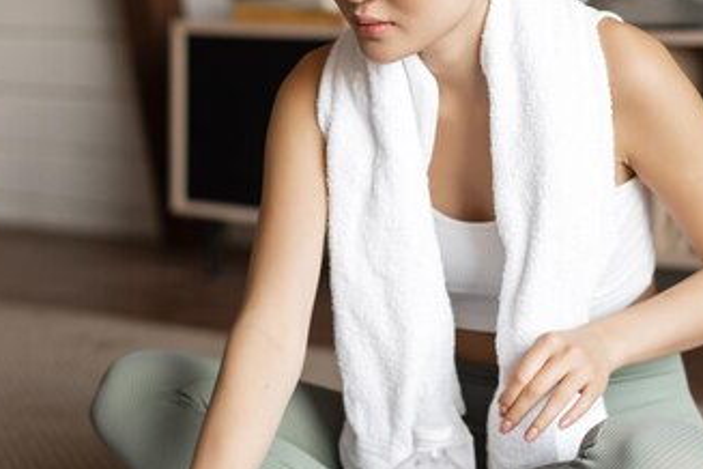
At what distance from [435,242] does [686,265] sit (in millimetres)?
1736

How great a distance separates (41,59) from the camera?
16.4ft

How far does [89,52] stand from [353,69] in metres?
3.20

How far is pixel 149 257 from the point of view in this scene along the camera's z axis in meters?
4.45

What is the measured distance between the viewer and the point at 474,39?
173cm

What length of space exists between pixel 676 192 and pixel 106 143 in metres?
3.31

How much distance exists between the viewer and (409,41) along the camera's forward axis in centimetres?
155

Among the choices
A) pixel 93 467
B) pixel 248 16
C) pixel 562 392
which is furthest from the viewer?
pixel 248 16

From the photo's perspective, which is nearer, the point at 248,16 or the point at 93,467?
the point at 93,467

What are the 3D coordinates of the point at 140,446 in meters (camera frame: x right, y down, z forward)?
(-0.20, 0.20, 1.82)

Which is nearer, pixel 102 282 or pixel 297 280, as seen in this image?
pixel 297 280

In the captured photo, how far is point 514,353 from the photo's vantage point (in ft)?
5.44

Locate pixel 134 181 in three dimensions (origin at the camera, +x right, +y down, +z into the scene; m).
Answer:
(-0.55, -0.13, 4.80)

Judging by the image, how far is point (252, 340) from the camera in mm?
1593

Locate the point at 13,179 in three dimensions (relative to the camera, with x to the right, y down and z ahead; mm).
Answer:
(-913, -149, 5137)

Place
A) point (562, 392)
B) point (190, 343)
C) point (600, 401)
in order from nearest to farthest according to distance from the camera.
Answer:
point (562, 392) < point (600, 401) < point (190, 343)

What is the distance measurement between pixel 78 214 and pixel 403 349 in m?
3.34

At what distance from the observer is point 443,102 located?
5.81ft

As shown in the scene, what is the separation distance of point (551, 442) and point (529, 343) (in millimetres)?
96

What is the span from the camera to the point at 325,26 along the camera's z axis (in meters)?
3.75

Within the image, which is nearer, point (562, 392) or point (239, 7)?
point (562, 392)

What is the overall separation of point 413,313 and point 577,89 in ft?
0.80

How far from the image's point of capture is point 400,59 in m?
1.63
